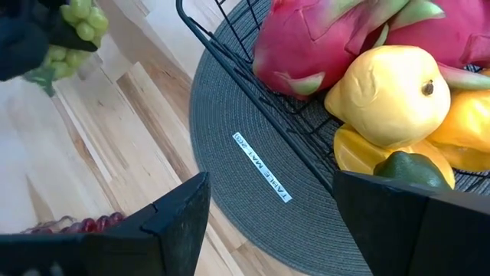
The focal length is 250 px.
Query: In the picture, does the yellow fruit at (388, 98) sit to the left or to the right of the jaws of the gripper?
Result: Right
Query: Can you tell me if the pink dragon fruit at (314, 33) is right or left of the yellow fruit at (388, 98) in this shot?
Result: Left
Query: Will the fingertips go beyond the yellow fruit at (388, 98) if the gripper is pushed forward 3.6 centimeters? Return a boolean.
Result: False
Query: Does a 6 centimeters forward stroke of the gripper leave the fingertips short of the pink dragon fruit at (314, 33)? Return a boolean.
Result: True
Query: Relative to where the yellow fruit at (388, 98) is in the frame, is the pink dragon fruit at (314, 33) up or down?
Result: Up
